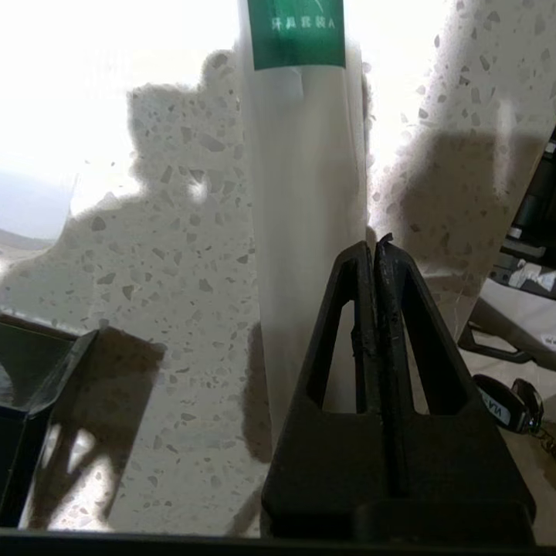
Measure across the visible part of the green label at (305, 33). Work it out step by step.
Actual size ≈ 2.3 cm
Opposite edges: (251, 35), (344, 32)
Size in pixels = √((344 - 251)² + (35 - 32)²) = 93 px
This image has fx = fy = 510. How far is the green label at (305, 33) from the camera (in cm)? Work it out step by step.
Depth = focal length · actual size / size in pixels = 510 · 2.3 / 93 = 12.6 cm
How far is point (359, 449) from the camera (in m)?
0.075
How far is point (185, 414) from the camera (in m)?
0.164
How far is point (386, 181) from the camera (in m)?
0.151
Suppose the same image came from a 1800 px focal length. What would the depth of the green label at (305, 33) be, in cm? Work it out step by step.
Depth = focal length · actual size / size in pixels = 1800 · 2.3 / 93 = 44.5 cm
